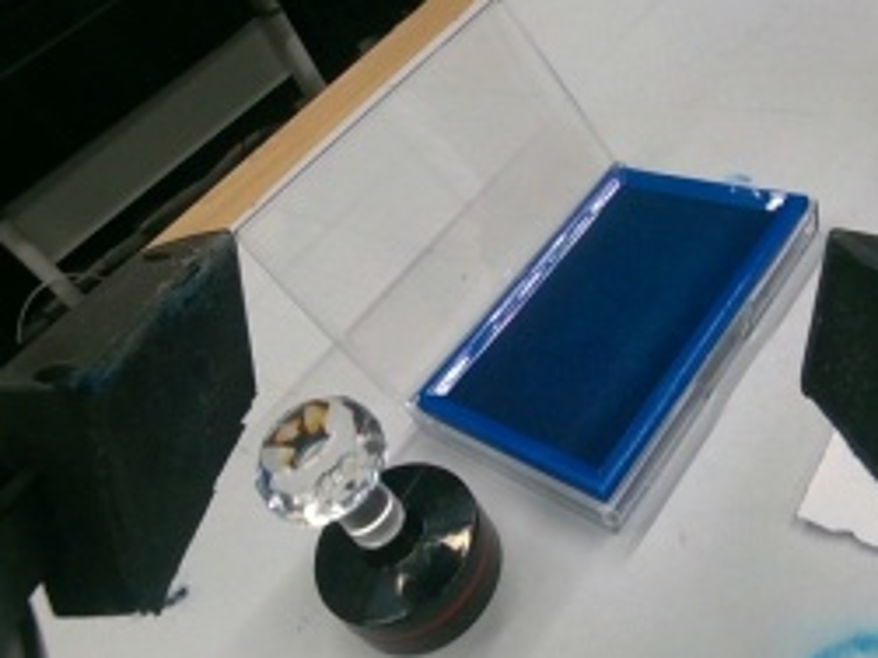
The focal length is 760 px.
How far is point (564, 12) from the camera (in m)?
0.472
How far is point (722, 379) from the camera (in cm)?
24.4
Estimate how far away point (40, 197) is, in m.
1.511
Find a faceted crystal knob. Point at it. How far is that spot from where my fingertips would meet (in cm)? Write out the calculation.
Where the fingertips would meet: at (524, 293), depth ≈ 10.8 cm
Faceted crystal knob: at (323, 456), depth ≈ 18.7 cm
Ahead = object depth - fingertip depth = 18.7 - 10.8 = 7.9 cm
Right of the fingertips ≈ -4.6 cm
Down from the fingertips ≈ 3.7 cm
Distance = √(ahead² + right² + down²) = √(7.9² + (-4.6)² + 3.7²) = 9.9 cm
